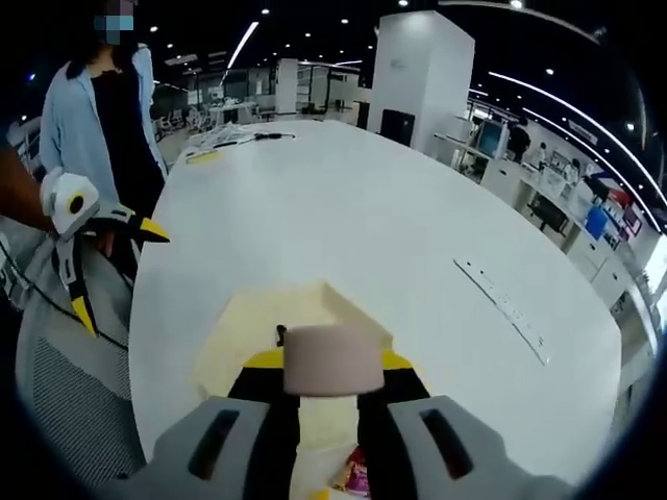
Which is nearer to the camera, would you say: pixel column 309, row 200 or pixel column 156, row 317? pixel column 156, row 317
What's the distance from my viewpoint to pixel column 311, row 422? 0.174 m
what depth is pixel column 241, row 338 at 0.235 m
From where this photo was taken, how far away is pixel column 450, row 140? 1.963 m
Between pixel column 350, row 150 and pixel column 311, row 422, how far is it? 0.948 m
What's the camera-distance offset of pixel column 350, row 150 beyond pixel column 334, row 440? 0.722 m
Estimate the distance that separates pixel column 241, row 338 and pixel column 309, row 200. 0.359 m
